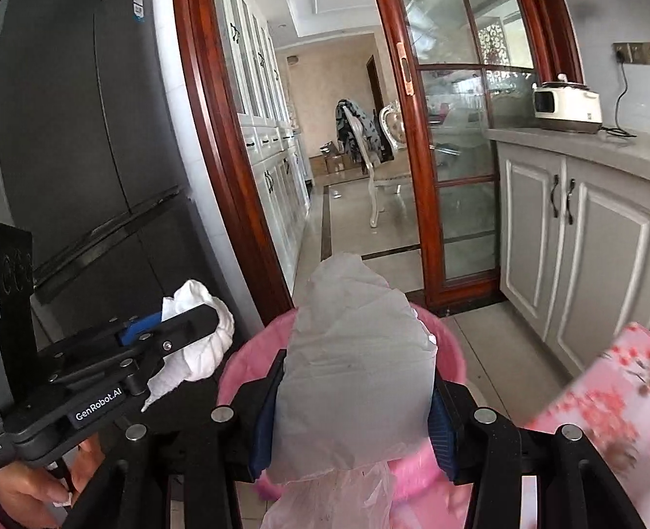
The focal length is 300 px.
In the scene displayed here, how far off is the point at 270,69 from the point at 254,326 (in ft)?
7.805

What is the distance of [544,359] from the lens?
860mm

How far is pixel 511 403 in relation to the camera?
30.24 inches

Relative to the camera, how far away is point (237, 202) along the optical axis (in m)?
1.091

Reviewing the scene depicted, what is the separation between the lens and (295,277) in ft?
6.464

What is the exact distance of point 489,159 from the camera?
109.2cm

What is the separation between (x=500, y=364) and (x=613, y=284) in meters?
0.575

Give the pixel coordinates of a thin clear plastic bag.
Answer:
(326, 522)

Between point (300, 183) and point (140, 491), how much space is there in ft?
10.567

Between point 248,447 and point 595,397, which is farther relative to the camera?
point 595,397

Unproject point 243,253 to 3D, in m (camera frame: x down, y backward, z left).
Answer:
(-0.045, -1.149, 0.317)

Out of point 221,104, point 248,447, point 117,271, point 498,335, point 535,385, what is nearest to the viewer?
point 248,447

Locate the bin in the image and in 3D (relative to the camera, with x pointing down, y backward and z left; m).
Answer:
[444, 352], at (0.081, -0.257, -0.110)

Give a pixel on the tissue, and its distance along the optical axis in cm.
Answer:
(199, 341), 17.3 cm

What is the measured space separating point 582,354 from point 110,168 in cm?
135.1

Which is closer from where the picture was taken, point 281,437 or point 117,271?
point 281,437

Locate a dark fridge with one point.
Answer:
(87, 132)

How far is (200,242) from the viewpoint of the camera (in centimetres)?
103.2

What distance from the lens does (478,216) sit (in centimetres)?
120.3

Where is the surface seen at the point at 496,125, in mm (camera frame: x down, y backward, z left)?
(-603, -1028, -704)

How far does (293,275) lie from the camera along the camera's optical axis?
1887mm
